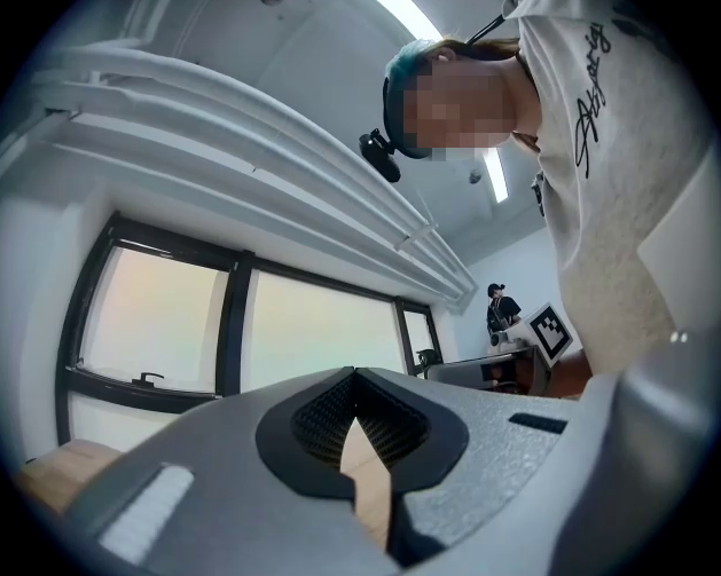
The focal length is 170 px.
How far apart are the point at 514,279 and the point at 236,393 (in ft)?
12.670

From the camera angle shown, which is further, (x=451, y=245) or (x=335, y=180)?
(x=451, y=245)

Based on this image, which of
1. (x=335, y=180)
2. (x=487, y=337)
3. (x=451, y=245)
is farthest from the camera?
(x=451, y=245)

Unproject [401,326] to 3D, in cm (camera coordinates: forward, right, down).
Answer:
(196.8, 47.8, 45.4)

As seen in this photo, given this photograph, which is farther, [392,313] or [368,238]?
[392,313]

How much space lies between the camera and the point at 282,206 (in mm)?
1001

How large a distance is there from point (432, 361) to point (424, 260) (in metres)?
1.036

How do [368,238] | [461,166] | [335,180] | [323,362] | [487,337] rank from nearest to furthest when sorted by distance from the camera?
1. [335,180]
2. [323,362]
3. [368,238]
4. [461,166]
5. [487,337]

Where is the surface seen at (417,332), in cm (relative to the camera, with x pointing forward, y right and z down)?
(223.3, 76.4, 60.0)

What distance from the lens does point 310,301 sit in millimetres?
1311

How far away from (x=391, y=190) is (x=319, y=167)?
46.0 cm

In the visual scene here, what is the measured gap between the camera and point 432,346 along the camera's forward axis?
241.0 centimetres

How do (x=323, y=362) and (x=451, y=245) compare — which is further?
(x=451, y=245)

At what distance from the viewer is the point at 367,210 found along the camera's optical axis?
3.646 ft

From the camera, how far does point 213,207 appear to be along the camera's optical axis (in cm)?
68.1

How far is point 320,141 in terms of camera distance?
0.649 m

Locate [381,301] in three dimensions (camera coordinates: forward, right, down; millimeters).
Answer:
(1956, 233, 156)

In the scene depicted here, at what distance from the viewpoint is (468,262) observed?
126.30 inches

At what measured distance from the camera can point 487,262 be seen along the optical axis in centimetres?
291.9

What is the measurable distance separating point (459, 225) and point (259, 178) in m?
3.581

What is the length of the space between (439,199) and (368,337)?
2499 mm

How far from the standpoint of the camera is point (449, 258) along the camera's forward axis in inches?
73.06

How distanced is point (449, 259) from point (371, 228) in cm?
114.7
